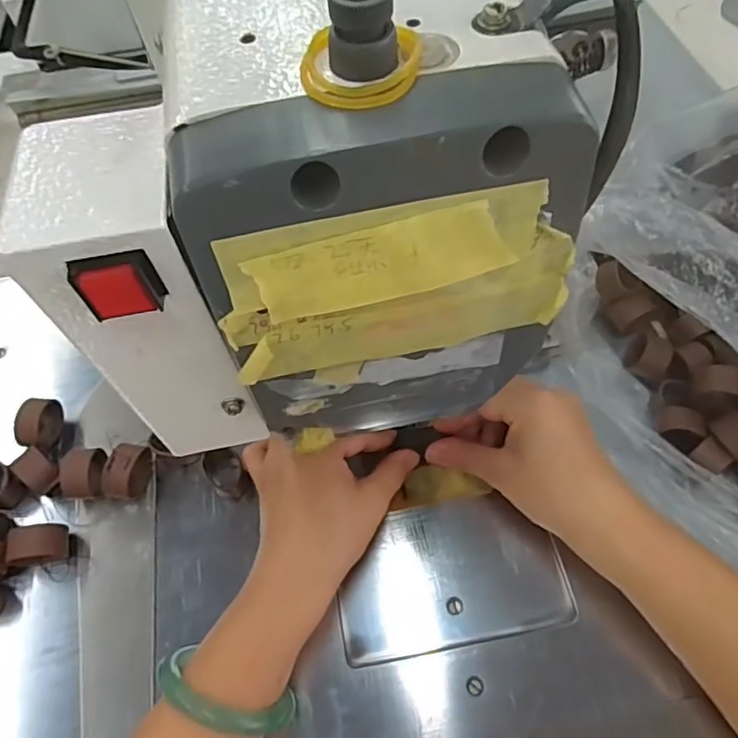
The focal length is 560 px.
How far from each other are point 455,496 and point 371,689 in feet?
0.383

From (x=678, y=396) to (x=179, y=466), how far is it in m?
0.328

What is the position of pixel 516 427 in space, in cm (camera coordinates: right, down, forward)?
(8.1, 3.2, 30.7)

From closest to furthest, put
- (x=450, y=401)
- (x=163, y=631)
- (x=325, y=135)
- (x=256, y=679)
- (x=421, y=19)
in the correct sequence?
(x=325, y=135), (x=421, y=19), (x=450, y=401), (x=256, y=679), (x=163, y=631)

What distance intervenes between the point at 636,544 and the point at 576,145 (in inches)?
8.28

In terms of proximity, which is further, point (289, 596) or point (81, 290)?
point (289, 596)

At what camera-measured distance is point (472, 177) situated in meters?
0.140

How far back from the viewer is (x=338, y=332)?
173 mm

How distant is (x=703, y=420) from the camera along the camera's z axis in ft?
1.084

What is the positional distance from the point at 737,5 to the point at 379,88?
0.486 meters

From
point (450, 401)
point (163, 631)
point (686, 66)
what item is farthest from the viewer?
point (686, 66)

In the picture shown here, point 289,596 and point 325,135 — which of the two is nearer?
point 325,135

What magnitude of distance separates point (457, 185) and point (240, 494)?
0.894 feet

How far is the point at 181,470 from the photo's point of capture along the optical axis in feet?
1.210

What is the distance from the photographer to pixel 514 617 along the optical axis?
313mm

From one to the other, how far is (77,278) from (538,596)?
0.942 ft

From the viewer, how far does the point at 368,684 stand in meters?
0.300

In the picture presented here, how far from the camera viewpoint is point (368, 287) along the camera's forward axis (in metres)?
0.159

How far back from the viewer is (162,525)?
34.5cm

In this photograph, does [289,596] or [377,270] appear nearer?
[377,270]

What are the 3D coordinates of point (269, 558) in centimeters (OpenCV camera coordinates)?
(-5.1, 9.7, 28.5)

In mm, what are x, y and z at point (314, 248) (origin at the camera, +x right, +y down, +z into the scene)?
(-15, -32, 148)

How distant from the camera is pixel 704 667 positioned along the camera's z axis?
0.874ft
